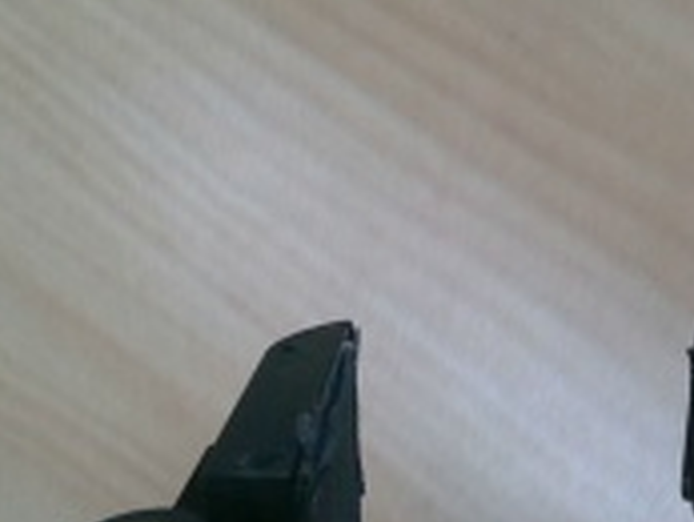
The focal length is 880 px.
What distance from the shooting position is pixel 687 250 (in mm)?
169

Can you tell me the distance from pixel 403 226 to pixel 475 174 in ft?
0.063

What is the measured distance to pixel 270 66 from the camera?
0.671ft

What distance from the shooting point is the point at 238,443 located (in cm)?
7.8

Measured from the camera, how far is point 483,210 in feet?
0.590

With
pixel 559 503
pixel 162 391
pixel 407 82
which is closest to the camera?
pixel 559 503

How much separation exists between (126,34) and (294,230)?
0.068 meters

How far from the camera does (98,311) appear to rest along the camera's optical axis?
183 millimetres

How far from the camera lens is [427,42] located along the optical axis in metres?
0.201

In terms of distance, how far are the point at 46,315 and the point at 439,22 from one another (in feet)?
0.350

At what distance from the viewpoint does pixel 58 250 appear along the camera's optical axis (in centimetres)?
19.1

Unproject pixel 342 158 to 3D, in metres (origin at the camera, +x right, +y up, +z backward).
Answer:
(0.000, 0.022, -0.191)

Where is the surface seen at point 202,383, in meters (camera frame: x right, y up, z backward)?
(-0.027, -0.024, -0.172)

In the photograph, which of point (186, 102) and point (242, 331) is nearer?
point (242, 331)

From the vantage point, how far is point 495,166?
0.184 metres

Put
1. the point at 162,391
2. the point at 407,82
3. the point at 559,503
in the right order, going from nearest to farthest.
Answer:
1. the point at 559,503
2. the point at 162,391
3. the point at 407,82

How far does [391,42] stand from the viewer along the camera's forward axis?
20.3 centimetres

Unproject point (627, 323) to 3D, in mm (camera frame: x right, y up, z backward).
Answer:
(55, -12, -164)

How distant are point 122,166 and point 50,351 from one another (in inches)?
1.71

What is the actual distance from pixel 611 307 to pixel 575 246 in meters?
0.015

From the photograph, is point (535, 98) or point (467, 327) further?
point (535, 98)

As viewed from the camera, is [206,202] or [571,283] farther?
[206,202]

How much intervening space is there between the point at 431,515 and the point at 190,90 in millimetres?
110
